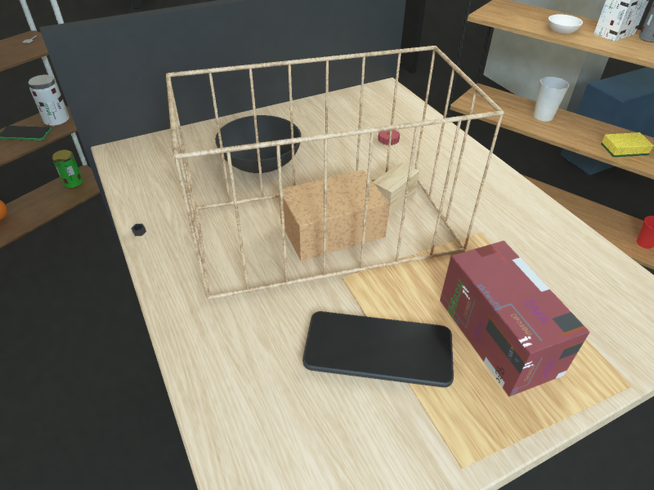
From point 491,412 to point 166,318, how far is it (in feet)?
1.209

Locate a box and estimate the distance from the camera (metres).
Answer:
[339,214], 0.633 metres

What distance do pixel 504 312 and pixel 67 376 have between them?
1.145m

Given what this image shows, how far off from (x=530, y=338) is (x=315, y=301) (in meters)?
0.244

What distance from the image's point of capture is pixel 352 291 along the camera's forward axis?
622 mm

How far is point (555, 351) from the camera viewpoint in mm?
486

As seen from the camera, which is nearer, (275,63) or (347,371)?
(347,371)

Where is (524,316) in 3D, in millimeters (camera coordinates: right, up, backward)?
(193, -70, -498)

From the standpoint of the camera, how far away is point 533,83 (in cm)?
223.6

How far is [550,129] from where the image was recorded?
1567mm

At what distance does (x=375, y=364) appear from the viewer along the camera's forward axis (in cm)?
53.7

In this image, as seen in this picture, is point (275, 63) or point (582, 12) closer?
point (275, 63)

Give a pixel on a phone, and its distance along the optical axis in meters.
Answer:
(379, 349), 0.551 meters

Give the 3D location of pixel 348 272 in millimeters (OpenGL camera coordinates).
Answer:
(27, -34, -639)

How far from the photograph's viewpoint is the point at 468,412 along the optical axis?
0.507 meters

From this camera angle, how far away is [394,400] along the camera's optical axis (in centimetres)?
51.8

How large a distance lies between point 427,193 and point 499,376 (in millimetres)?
313

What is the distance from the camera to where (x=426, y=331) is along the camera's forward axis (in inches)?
22.37

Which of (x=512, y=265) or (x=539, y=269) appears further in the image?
(x=539, y=269)

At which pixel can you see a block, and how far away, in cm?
[397,185], 70.6 cm
